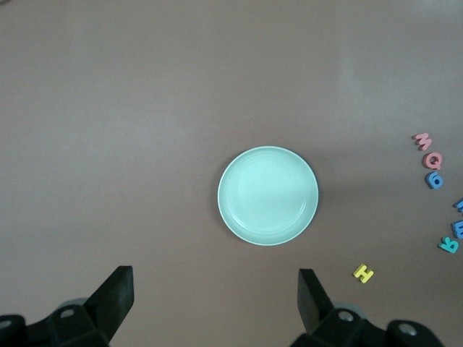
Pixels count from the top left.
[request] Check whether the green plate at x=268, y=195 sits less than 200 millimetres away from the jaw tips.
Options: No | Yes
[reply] No
